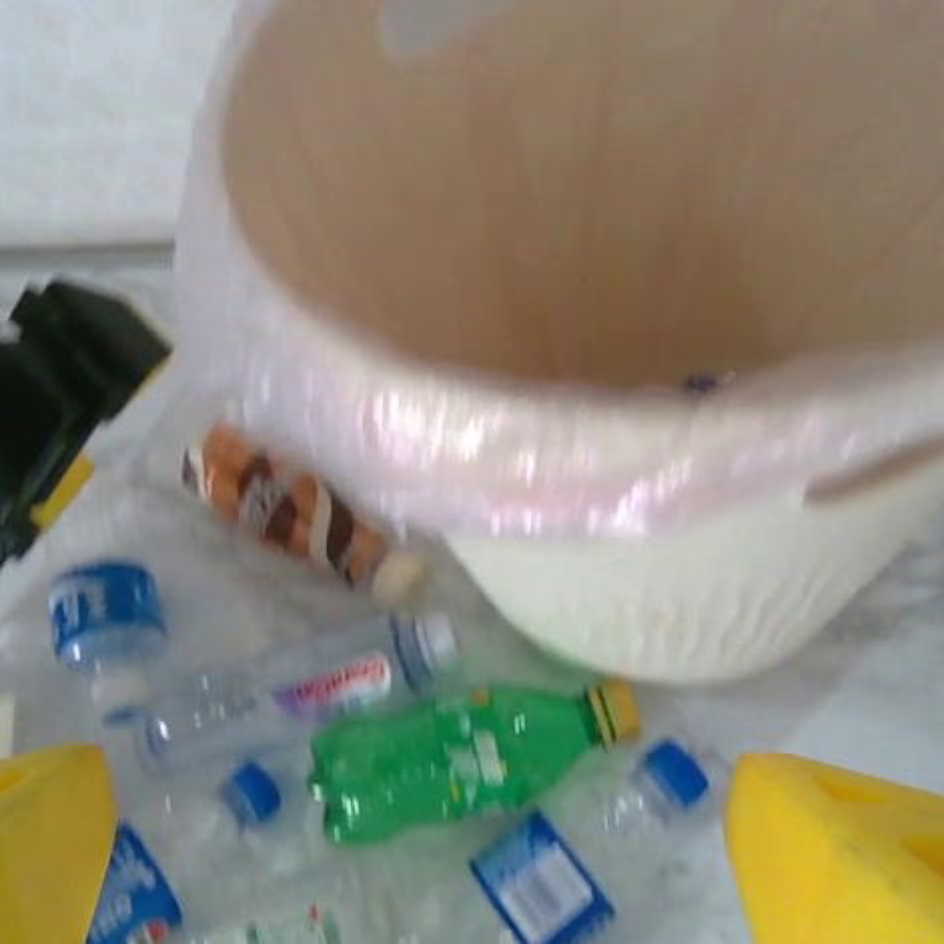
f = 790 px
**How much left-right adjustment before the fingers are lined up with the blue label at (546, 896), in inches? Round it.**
2 inches to the right

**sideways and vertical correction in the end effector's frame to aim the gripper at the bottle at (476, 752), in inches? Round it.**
1 inch to the right, 8 inches down

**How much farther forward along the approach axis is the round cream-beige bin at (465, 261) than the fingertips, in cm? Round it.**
about 34 centimeters

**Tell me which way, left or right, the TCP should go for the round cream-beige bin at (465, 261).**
right

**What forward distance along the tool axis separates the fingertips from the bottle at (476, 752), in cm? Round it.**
about 21 centimeters

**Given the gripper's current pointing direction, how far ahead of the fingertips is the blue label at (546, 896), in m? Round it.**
about 0.16 meters

